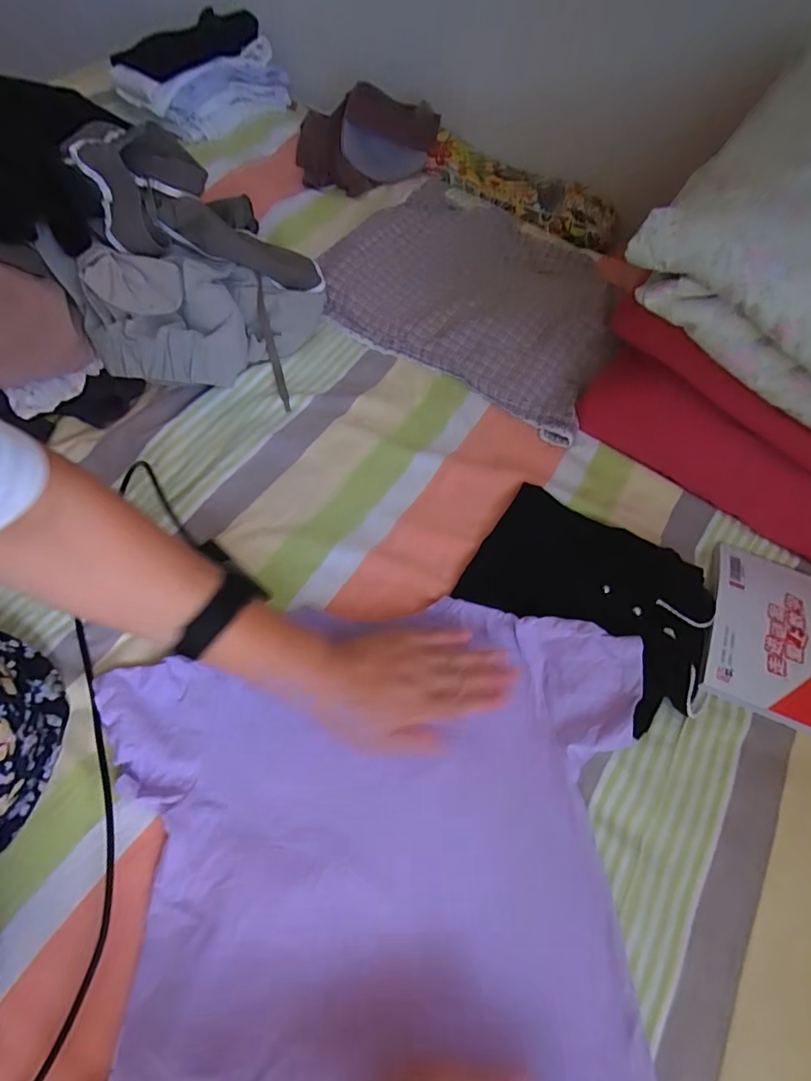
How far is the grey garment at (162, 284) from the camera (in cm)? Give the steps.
Opposite edges: (38, 227), (323, 309)
Physical span: about 34.4 cm
Apparent span = sqrt((323 - 38)^2 + (309 - 227)^2) = 297 px
Focal length: about 500 px
Depth = focal length * physical span / apparent span = 500 * 34.4 / 297 = 57.9 cm
